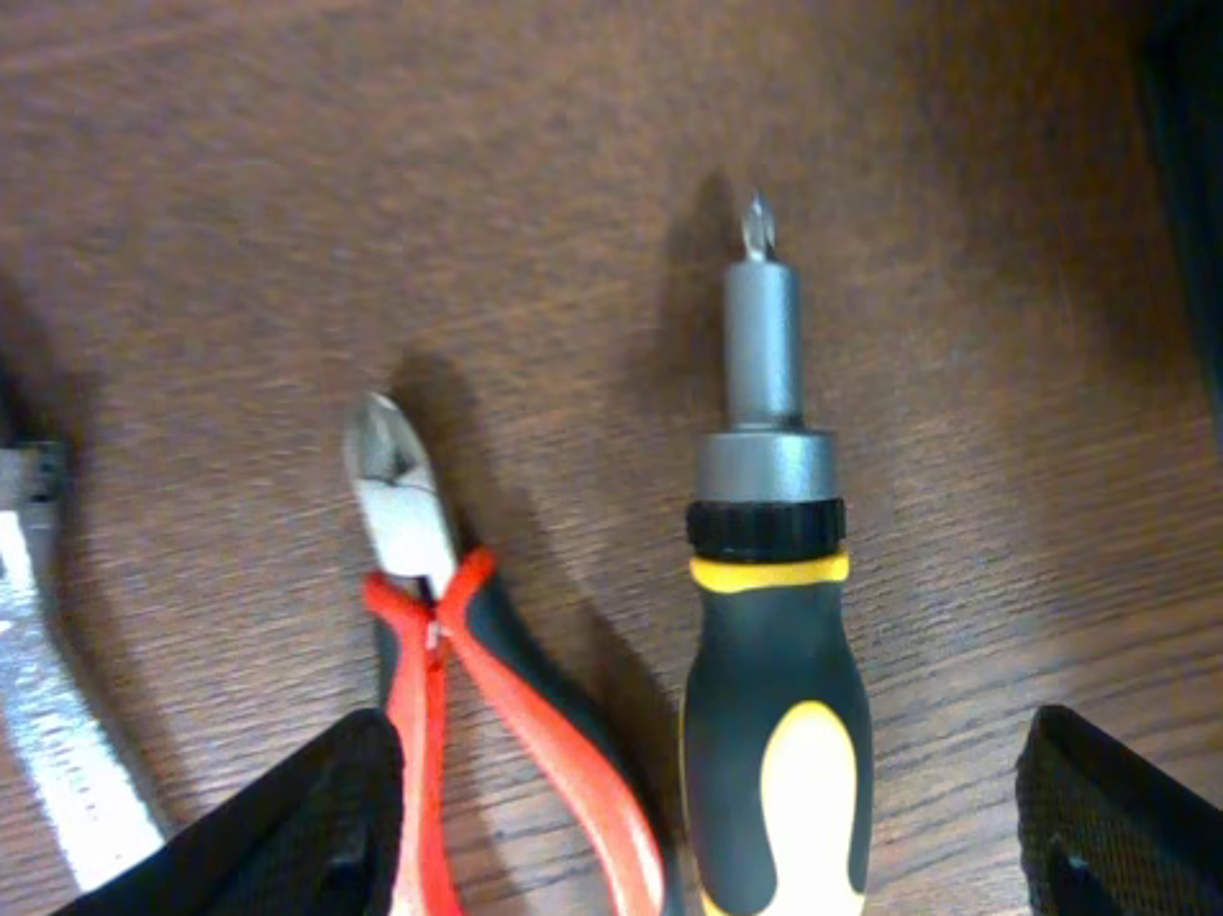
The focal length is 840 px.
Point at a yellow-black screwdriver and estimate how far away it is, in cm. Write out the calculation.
Location: (773, 727)
Edge pixels: (693, 559), (847, 559)
Apparent size = 847 - 693 = 154 px
Real size ≈ 2.3 cm
Distance from the camera = focal length * real size / apparent size = 840 * 2.3 / 154 = 12.5 cm
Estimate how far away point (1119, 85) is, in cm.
13.6
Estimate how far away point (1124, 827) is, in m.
0.065
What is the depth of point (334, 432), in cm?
14.1
